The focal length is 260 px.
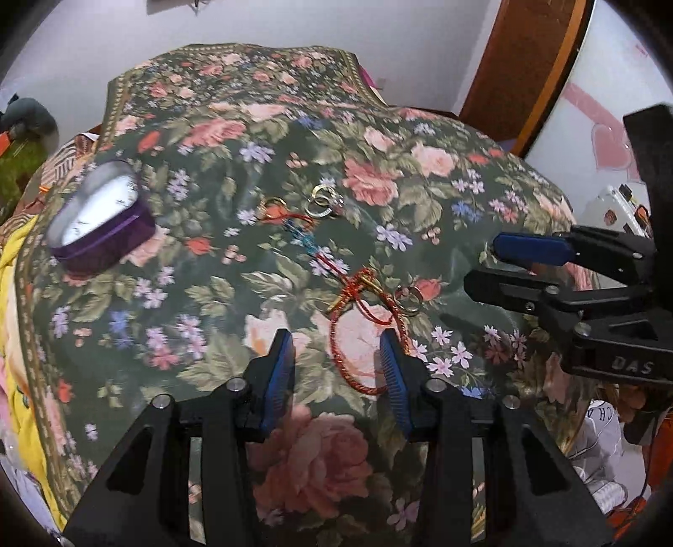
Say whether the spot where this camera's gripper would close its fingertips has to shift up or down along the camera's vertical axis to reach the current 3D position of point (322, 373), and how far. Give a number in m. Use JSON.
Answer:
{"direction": "down", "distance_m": 0.018}

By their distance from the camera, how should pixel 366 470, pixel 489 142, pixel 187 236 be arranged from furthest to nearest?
1. pixel 489 142
2. pixel 187 236
3. pixel 366 470

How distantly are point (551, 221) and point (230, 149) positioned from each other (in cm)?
28.5

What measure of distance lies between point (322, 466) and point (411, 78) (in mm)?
2116

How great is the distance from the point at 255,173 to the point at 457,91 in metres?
2.355

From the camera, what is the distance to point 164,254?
0.476 feet

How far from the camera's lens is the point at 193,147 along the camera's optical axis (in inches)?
7.28

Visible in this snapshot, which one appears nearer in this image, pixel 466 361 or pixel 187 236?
pixel 466 361

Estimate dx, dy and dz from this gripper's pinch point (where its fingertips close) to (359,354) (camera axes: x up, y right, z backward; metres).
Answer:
(-0.011, 0.012, -0.006)

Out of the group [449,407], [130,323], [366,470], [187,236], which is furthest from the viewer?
[187,236]

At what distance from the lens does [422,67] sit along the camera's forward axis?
1395 millimetres

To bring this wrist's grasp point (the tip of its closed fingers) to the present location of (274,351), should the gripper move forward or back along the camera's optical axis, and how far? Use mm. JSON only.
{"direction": "back", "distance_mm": 31}

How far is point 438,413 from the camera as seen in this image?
66mm

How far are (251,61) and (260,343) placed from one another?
71.9 cm

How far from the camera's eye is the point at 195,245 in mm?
155

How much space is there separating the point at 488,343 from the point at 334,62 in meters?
0.821

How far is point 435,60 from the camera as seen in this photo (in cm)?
134.2

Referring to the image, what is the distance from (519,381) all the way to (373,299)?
4.24 inches

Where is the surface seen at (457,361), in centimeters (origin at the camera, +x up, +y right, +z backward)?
(-5.2, 6.9, -13.2)

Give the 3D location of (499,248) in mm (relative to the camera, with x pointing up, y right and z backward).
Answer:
(15, 107, -147)

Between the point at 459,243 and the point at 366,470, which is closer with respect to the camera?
the point at 366,470

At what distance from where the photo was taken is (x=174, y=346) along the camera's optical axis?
0.118m

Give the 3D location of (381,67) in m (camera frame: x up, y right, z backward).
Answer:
(1.369, 0.292, -1.324)

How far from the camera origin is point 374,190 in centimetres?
21.7

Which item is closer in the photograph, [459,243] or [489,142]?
[459,243]

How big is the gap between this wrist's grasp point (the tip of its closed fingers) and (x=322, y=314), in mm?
20

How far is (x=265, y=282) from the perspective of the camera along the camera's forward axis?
0.152 meters
